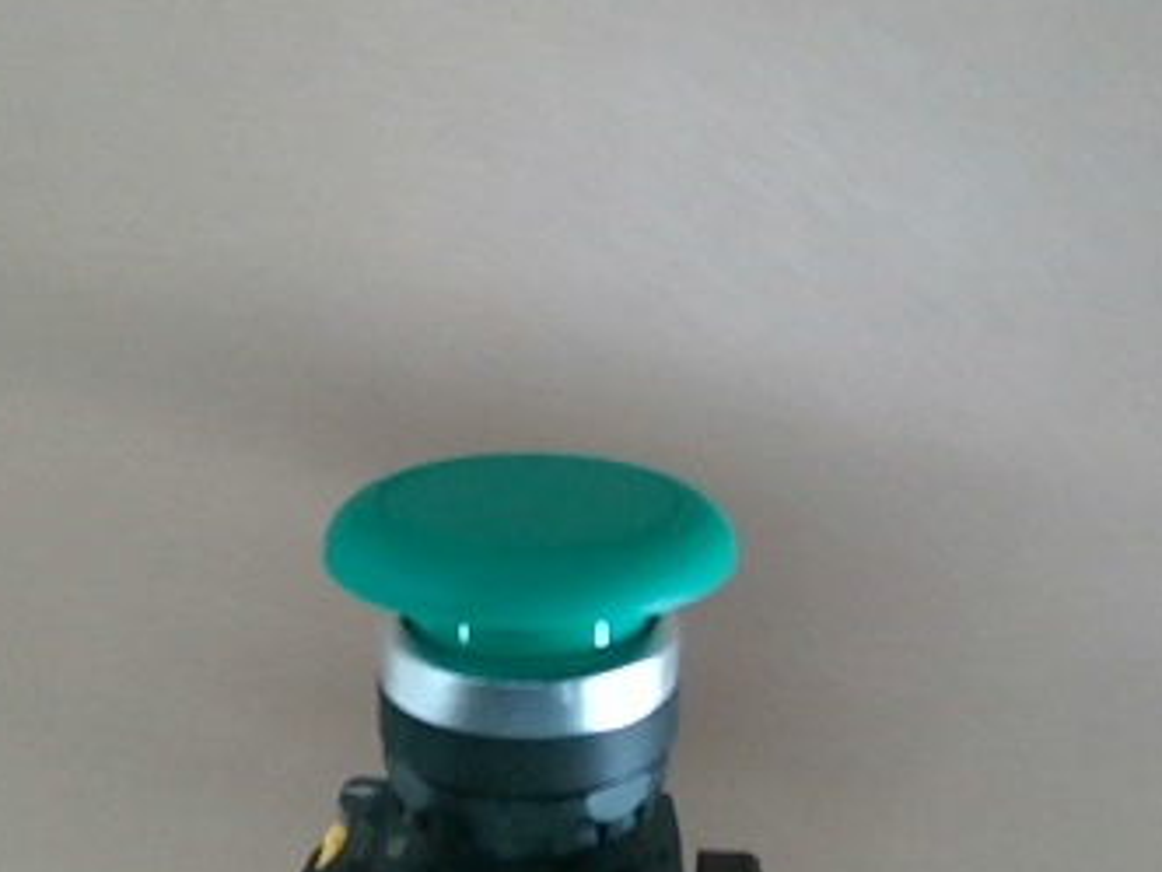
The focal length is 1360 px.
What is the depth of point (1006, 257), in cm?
34.6
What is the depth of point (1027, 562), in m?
0.355
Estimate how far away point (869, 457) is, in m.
0.353
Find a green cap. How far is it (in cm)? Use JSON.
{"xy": [526, 558], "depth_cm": 12.3}
